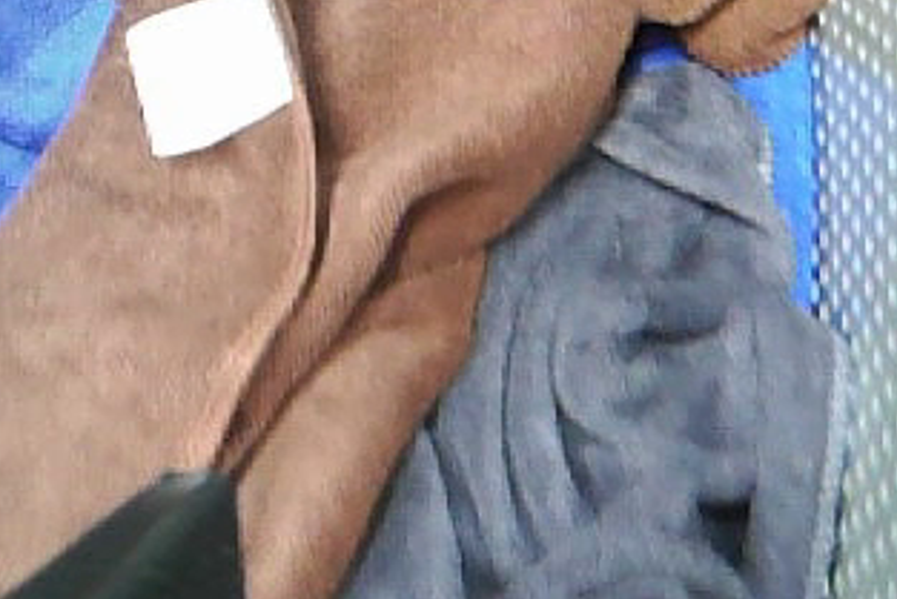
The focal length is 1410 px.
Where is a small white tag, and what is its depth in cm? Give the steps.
Location: (213, 73)
Opposite edges: (139, 95), (282, 44)
Size in the image = √((282 − 139)² + (95 − 44)²) = 152 px
True size ≈ 3.1 cm
Depth = focal length × true size / size in the image = 1410 × 3.1 / 152 = 28.8 cm
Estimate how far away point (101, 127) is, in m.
0.293
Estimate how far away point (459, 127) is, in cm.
29.4
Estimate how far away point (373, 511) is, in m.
0.281
